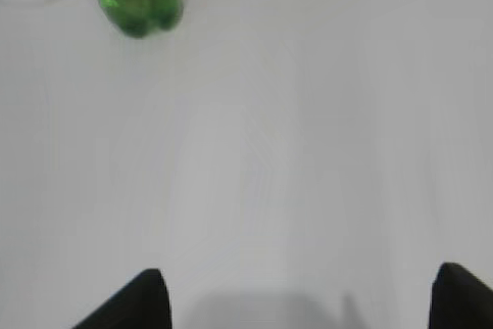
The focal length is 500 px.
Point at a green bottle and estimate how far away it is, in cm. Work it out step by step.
Location: (143, 4)
Endpoints: (100, 6), (182, 6)
Apparent span = 182 - 100 = 82 px
Actual span ≈ 5.8 cm
Depth = focal length * actual span / apparent span = 500 * 5.8 / 82 = 35.4 cm
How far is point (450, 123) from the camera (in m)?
0.35
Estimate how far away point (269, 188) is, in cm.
32.0
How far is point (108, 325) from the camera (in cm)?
9.2
